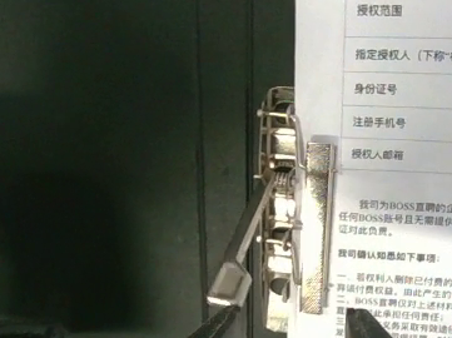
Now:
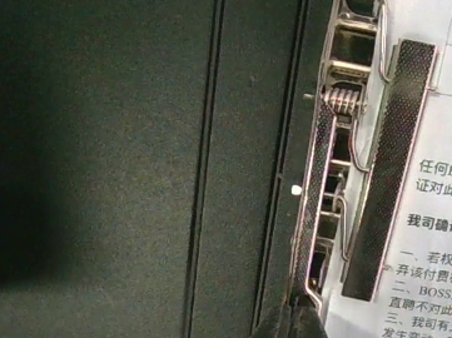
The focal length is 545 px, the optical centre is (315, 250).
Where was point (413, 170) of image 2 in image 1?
[335, 220]
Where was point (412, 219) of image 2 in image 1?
[340, 252]
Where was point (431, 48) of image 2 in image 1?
[330, 141]
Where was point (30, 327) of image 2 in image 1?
out of view
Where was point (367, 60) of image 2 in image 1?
[292, 152]
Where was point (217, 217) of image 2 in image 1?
[215, 259]
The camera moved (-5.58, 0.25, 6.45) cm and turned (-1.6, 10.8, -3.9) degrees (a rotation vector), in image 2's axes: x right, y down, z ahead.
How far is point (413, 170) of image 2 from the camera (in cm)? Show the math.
Same point in image 1: (335, 220)
Lens distortion: small
Corrected for the turn = (335, 220) rotated by (1.6, -10.8, 3.9) degrees = (234, 202)
Shift in x = 234 - 413 = -179 px
Pixels from centre = 234 - 315 = -81 px
Depth = (focal length * move right - pixels from centre * move ahead) / shift = (545 * (-5.58) - (-81) * 6.45) / (-179) = (-3041.1 - (-522.45)) / (-179) = -2518.65 / (-179) = 14.1 cm
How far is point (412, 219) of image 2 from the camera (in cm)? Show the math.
Same point in image 1: (340, 252)
Lens distortion: small
Corrected for the turn = (340, 252) rotated by (1.6, -10.8, 3.9) degrees = (237, 235)
Shift in x = 237 - 412 = -175 px
Pixels from centre = 237 - 315 = -78 px
Depth = (focal length * move right - pixels from centre * move ahead) / shift = (545 * (-5.58) - (-78) * 6.45) / (-175) = (-3041.1 - (-503.1)) / (-175) = -2538 / (-175) = 14.5 cm
